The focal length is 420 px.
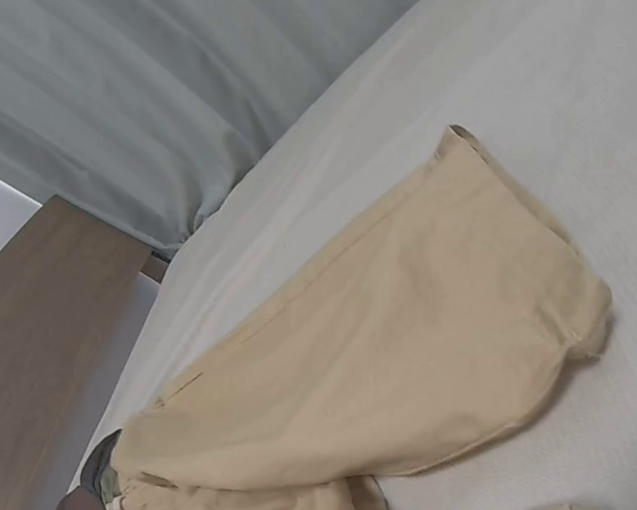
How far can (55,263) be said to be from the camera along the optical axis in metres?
1.161

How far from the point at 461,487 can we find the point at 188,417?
0.304 metres

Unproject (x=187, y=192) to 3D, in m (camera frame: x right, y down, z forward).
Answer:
(-0.402, -0.199, 1.307)

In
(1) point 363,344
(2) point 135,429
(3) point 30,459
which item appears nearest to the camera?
(1) point 363,344

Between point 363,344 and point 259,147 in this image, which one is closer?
point 363,344

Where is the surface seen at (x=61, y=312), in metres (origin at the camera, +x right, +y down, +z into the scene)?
(-0.720, 0.136, 1.080)

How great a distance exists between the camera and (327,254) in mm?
369

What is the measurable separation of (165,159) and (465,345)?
1.245 meters

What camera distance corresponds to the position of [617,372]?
0.122 meters

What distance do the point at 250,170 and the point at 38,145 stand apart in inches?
27.26

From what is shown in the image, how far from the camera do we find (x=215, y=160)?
1239 millimetres

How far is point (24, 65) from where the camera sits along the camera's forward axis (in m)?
1.062

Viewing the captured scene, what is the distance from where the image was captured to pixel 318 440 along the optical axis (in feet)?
0.556

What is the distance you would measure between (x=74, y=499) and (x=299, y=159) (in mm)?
648

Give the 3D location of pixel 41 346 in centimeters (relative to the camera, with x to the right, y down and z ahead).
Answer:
(-73.0, 21.2, 98.0)

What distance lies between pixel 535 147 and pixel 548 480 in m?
0.192

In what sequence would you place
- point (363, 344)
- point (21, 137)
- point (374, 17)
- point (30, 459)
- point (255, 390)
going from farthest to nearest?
1. point (21, 137)
2. point (374, 17)
3. point (30, 459)
4. point (255, 390)
5. point (363, 344)

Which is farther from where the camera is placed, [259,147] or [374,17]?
[259,147]

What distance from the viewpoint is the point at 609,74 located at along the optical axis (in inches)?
8.80

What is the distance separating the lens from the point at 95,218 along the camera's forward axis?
1.349m

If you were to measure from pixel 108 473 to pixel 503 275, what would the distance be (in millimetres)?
502

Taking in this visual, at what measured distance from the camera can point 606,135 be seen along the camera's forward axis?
7.72 inches

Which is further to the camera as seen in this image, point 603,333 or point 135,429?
point 135,429
